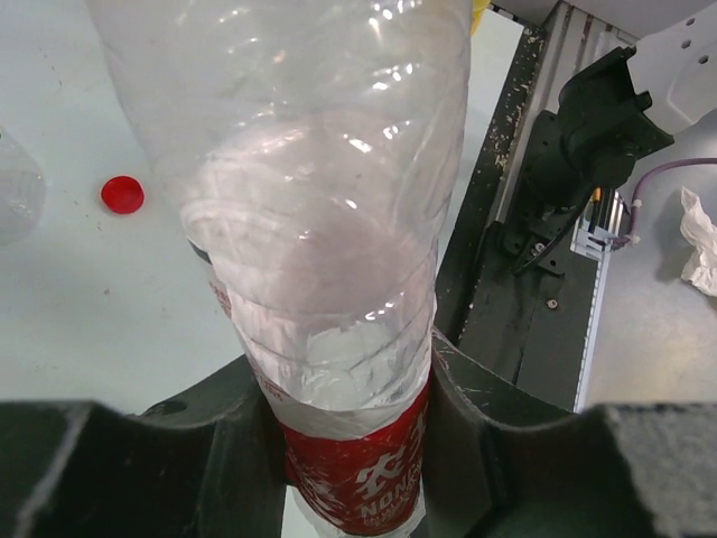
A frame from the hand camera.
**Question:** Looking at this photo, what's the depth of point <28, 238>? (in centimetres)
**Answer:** Point <28, 238> sits about 35.2 cm away.

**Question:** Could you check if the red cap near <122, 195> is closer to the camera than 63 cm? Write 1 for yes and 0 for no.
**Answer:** 1

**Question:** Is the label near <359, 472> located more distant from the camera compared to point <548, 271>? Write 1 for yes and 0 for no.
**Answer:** 0

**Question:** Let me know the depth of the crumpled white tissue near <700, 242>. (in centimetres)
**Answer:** About 46.3 cm.

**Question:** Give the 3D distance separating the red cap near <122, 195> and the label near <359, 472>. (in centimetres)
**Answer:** They're about 36.0 cm apart.

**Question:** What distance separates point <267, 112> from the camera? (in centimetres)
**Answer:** Estimated at 6.2 cm.

